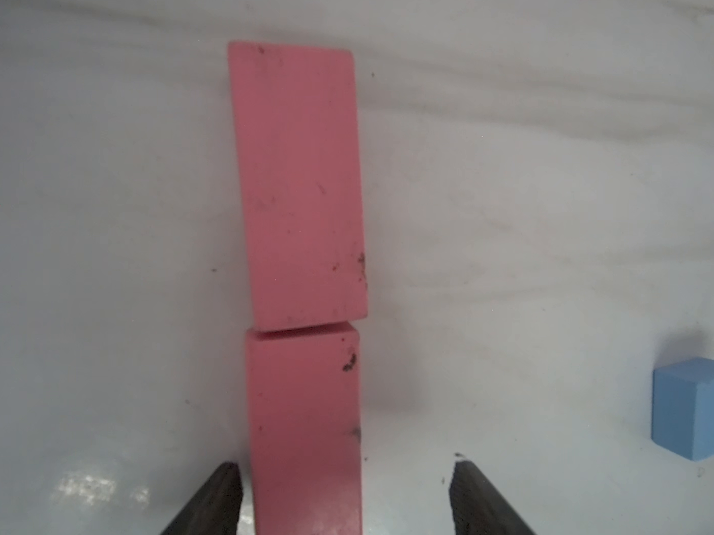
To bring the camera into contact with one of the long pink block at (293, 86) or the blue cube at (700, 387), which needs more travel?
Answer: The blue cube
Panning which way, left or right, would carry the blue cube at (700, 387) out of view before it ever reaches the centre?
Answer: Left
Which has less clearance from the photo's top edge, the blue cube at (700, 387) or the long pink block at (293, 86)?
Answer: The long pink block
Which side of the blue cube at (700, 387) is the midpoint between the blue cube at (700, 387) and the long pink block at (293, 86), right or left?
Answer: Left
